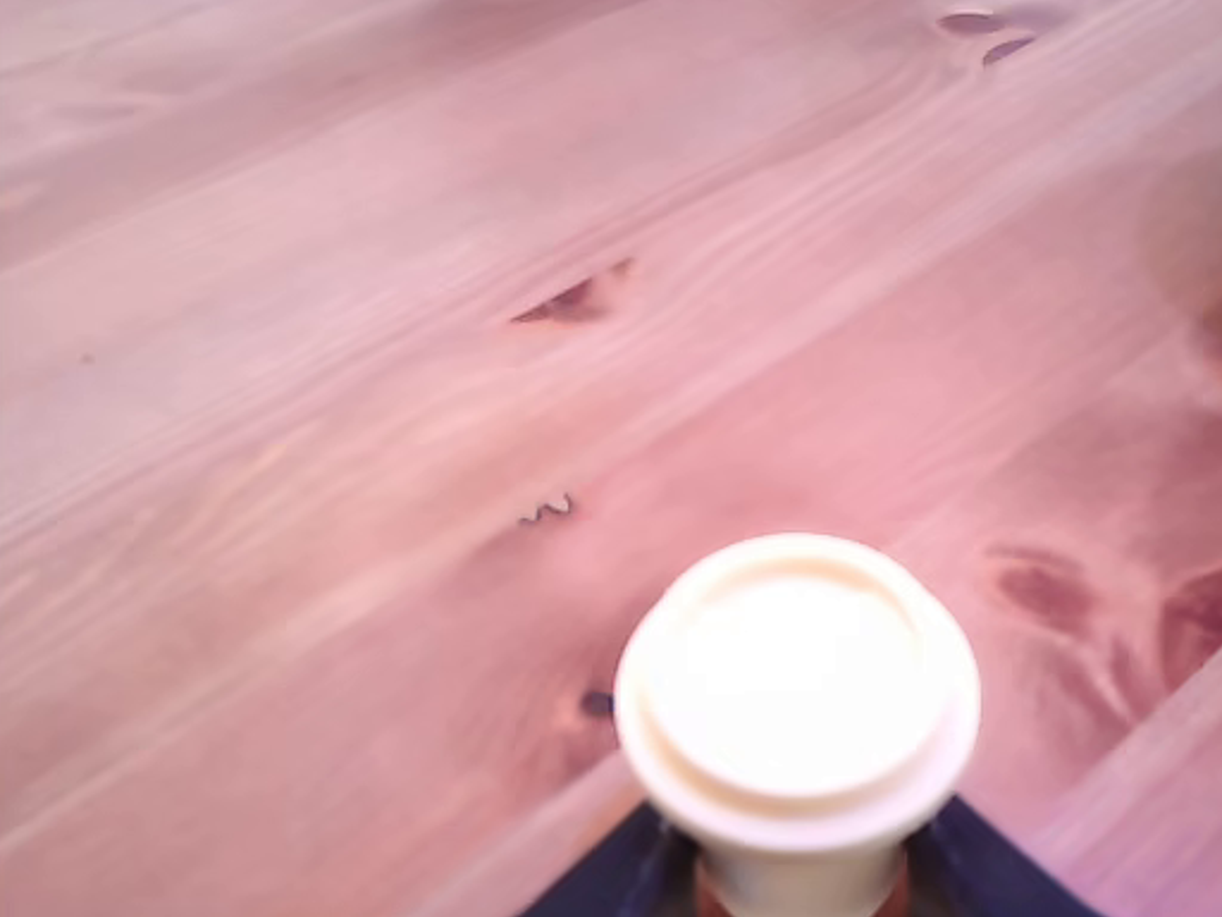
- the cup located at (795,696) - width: 3.3 centimetres
